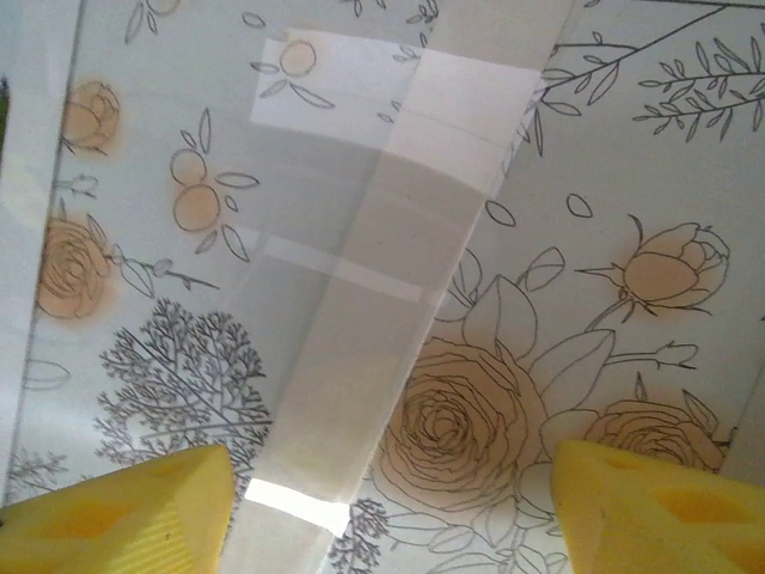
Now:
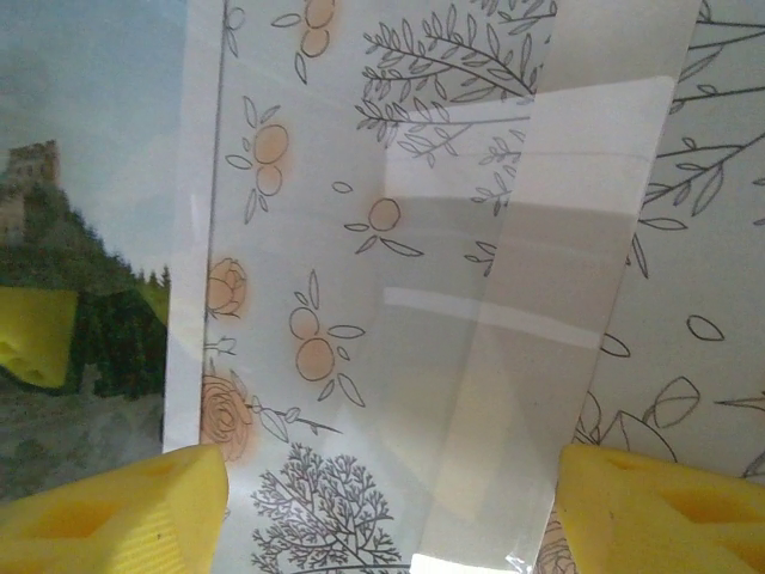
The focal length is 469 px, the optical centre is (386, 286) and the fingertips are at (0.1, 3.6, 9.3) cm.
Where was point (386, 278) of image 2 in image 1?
[290, 127]
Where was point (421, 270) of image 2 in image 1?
[329, 123]
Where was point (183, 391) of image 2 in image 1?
[18, 235]
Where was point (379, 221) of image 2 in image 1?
[291, 65]
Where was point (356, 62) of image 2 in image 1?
out of view
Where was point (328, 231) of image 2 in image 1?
[230, 67]
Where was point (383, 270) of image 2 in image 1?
[288, 119]
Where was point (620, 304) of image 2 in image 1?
[514, 177]
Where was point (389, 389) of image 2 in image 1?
[276, 244]
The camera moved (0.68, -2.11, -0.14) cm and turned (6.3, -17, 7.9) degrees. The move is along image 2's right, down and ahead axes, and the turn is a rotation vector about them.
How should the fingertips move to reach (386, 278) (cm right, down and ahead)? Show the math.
In image 1: (290, 127)
Lens distortion: small
Corrected for the turn = (290, 127) rotated by (-6.3, 17, -7.9) degrees = (415, 190)
Shift in y = 190 - 278 = -88 px
Pixels from centre = 190 - 286 = -96 px
Depth = (focal length × move down - pixels from centre × move ahead) / shift = (469 × (-2.11) - (-96) × (-0.14)) / (-88) = (-989.59 - 13.44) / (-88) = -1003.03 / (-88) = 11.4 cm
Right of the camera = (x - centre x) × depth / focal length = (386 - 386) × 11.4 / 469 = 0.0 cm
Down from the camera = (y - centre y) × depth / focal length = (278 - 286) × 11.4 / 469 = -0.2 cm
From the fingertips = (right, down, depth) - fingertips = (0.0, -0.2, 11.4) - (0.1, 3.6, 9.3) = (-0.1, -3.8, 2.1) cm
Is that point where the fingertips would close? no
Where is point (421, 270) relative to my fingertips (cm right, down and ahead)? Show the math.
In image 1: (329, 123)
Lens distortion: small
Corrected for the turn = (329, 123) rotated by (-6.3, 17, -7.9) degrees = (451, 178)
Shift in y = 178 - 270 = -92 px
Pixels from centre = 178 - 286 = -108 px
Depth = (focal length × move down - pixels from centre × move ahead) / shift = (469 × (-2.11) - (-108) × (-0.14)) / (-92) = (-989.59 - 15.12) / (-92) = -1004.71 / (-92) = 10.9 cm
Right of the camera = (x - centre x) × depth / focal length = (421 - 386) × 10.9 / 469 = 0.8 cm
Down from the camera = (y - centre y) × depth / focal length = (270 - 286) × 10.9 / 469 = -0.4 cm
From the fingertips = (right, down, depth) - fingertips = (0.8, -0.4, 10.9) - (0.1, 3.6, 9.3) = (0.7, -4.0, 1.6) cm
Is that point where the fingertips would close? no
